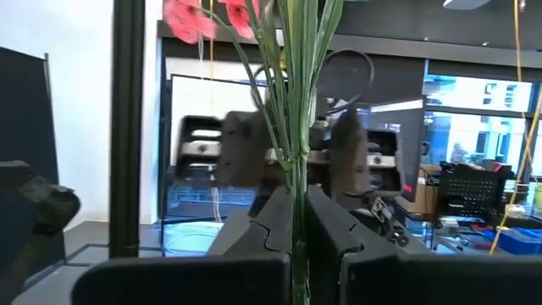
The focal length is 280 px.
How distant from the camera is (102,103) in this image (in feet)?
8.718

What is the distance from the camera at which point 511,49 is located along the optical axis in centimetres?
339.2

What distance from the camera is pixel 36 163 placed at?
2063 mm

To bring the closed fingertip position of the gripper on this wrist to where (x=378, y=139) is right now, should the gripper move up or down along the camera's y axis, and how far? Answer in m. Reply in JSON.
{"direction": "up", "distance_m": 0.030}

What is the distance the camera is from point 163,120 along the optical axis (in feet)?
9.329

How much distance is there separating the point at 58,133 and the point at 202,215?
158.5 cm

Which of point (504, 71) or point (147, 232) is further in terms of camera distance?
point (504, 71)

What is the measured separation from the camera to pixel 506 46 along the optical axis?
337.8 cm

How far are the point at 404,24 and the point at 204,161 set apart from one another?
12.384 feet

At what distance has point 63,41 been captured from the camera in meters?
2.283

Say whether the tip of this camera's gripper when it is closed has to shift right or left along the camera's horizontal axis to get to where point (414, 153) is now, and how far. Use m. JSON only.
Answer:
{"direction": "right", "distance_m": 0.416}

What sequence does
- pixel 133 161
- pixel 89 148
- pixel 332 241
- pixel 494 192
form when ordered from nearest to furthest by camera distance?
pixel 332 241
pixel 133 161
pixel 494 192
pixel 89 148

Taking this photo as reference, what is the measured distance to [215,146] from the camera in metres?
0.208

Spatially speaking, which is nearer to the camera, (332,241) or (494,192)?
(332,241)

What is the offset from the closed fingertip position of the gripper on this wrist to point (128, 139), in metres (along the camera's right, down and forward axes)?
(-0.227, -0.038, 0.294)

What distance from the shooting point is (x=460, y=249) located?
128.28 inches

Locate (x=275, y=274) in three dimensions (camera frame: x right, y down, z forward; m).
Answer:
(0.000, 0.015, 0.034)

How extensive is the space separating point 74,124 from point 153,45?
1156 millimetres

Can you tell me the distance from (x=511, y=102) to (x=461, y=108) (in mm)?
669

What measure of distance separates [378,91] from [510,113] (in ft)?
5.990

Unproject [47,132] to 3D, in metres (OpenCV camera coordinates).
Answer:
(-1.802, -0.160, 2.151)

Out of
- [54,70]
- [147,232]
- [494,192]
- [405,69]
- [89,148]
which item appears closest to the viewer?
[494,192]

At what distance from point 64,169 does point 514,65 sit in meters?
5.167

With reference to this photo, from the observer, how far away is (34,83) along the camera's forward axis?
2.023m

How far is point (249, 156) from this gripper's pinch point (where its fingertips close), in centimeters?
8.6

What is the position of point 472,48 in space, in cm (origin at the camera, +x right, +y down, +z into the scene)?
(243.6, -128.8, 336.8)
